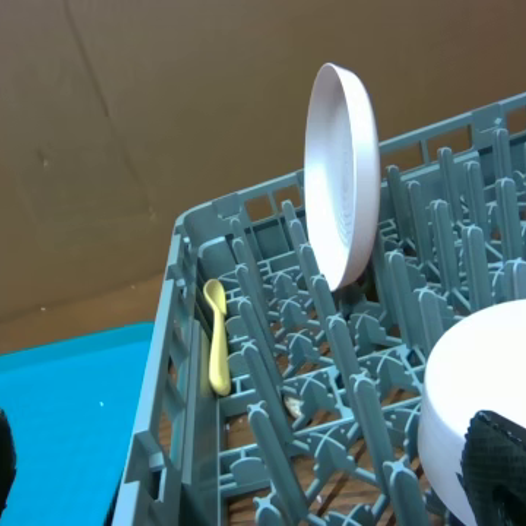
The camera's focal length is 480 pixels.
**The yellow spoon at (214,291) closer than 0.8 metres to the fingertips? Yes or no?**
Yes

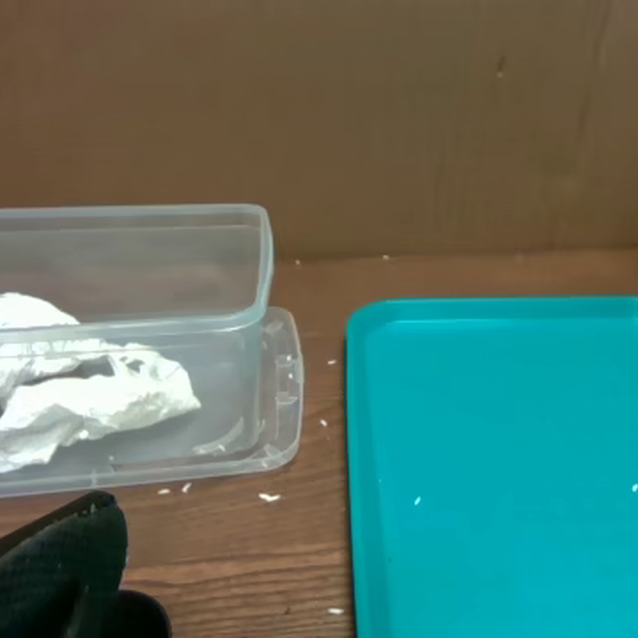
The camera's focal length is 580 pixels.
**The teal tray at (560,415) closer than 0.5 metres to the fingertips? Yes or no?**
Yes

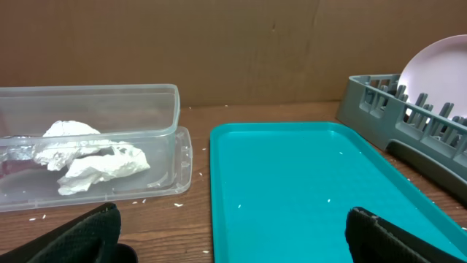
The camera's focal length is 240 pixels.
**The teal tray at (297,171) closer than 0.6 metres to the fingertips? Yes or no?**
Yes

